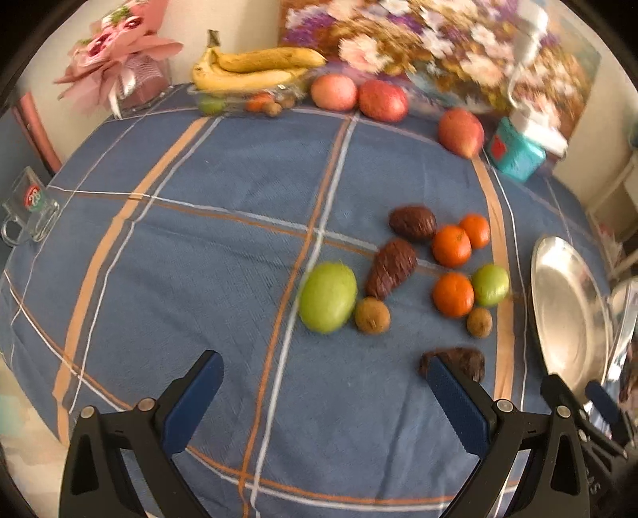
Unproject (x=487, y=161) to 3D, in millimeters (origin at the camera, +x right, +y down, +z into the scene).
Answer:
(275, -198, 306)

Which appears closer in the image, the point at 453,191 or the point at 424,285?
the point at 424,285

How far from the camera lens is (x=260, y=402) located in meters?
0.151

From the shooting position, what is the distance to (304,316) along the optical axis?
0.159 m

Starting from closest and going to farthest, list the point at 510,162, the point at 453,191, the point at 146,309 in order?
the point at 146,309 → the point at 453,191 → the point at 510,162

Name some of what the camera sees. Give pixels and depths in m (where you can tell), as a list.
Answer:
- steel plate (566, 319)
- blue checked tablecloth (191, 255): 0.192 m
- smaller green fruit (491, 284): 0.170 m
- large green fruit (328, 297): 0.154 m

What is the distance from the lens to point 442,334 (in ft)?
0.597

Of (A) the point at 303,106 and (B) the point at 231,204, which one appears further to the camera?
(A) the point at 303,106

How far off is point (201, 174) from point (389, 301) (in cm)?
23.7

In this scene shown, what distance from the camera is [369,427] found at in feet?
0.489

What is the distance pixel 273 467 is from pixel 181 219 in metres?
0.229

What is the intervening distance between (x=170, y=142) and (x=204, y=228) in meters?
0.197

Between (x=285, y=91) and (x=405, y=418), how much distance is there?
38.0cm

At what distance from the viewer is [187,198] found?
0.218 meters

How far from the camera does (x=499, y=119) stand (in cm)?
27.7

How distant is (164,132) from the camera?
274 millimetres

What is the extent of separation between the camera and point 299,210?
0.220 metres

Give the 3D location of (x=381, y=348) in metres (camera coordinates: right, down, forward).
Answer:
(0.044, 0.052, 0.174)
